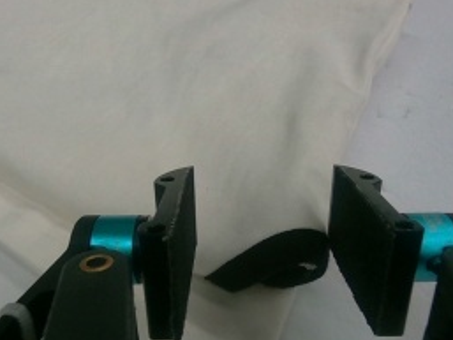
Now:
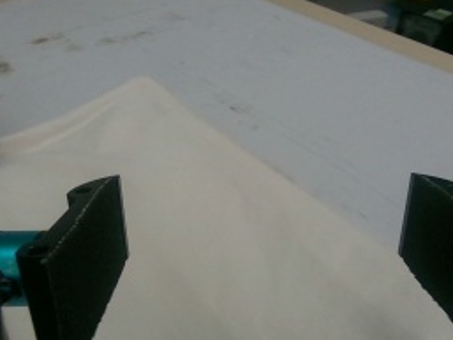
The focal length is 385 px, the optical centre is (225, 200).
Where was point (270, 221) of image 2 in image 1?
[124, 12]
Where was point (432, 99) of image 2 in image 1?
out of view
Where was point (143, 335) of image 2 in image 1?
[3, 119]
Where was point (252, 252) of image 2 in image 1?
[106, 37]
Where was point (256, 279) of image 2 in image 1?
[110, 54]
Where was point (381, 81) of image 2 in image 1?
out of view
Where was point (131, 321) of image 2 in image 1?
out of view
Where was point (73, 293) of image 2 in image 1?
on the gripper
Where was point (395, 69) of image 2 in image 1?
out of view
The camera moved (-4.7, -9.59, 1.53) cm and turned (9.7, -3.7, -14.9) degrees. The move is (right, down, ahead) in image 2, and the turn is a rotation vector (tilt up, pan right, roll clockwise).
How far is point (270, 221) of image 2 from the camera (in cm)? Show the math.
Same point in image 1: (124, 12)
Lens distortion: small
With the camera's turn undone = (124, 12) rotated by (-9.7, 3.7, 14.9) degrees = (195, 74)
Shift in y = 74 − 221 = -147 px
Pixels from centre = 74 − 200 = -126 px
Depth = (focal length × move down − pixels from centre × move ahead) ÷ shift = (385 × (-9.59) − (-126) × 1.53) ÷ (-147) = (-3692.15 − (-192.78)) ÷ (-147) = -3499.37 ÷ (-147) = 23.8 cm
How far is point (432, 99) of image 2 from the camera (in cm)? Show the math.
Same point in image 1: out of view, so can't triangulate
Depth by eye ≈ 33.9 cm
